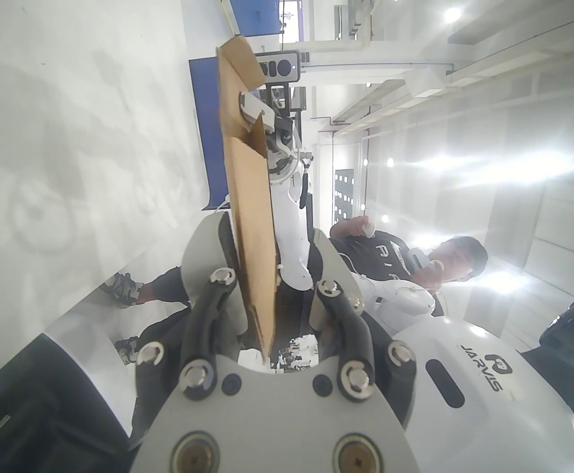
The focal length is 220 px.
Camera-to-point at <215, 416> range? 0.05 m
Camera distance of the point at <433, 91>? 4.81 m
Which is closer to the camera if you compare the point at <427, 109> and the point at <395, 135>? the point at <427, 109>
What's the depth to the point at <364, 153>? 7.70 m
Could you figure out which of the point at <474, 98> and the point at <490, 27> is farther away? the point at <474, 98>
